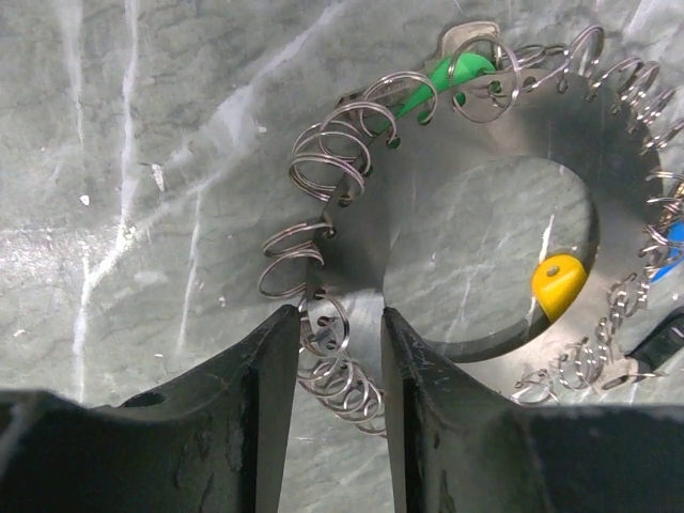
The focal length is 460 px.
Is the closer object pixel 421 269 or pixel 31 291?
pixel 31 291

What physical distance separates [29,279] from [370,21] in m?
0.121

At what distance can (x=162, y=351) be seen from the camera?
0.518 feet

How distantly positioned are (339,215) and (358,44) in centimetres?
4.9

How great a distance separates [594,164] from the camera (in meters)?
0.160

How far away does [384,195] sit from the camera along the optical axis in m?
0.146

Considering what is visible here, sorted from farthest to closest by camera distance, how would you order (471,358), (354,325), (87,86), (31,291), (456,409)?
1. (471,358)
2. (354,325)
3. (31,291)
4. (87,86)
5. (456,409)

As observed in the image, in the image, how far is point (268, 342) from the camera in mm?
109

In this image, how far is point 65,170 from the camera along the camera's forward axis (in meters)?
0.124

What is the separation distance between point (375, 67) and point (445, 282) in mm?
83

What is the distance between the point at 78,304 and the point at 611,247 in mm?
193

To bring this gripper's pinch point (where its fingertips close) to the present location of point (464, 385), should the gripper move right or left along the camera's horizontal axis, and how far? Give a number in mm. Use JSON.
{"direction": "right", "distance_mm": 24}

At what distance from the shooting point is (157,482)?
0.162 feet

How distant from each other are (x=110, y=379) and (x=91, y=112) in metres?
0.089

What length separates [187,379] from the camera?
0.293 ft

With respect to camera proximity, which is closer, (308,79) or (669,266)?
(308,79)

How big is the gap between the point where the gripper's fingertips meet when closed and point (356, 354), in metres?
0.033

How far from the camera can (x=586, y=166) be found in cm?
16.0

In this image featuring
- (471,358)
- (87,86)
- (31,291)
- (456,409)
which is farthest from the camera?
(471,358)

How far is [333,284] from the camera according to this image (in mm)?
157

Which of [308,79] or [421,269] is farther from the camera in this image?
[421,269]

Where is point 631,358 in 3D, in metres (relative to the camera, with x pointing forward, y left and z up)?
(0.227, -0.147, -0.052)

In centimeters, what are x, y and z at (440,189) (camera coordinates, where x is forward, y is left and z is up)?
(15.6, -3.4, 2.3)

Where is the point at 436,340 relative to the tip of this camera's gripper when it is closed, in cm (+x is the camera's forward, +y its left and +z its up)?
(3.9, -4.0, -1.6)

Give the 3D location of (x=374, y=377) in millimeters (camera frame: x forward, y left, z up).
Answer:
(184, -13, -48)

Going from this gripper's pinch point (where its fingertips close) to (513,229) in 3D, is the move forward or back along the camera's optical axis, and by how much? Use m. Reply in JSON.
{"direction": "forward", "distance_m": 0.023}

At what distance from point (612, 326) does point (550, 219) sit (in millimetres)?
68
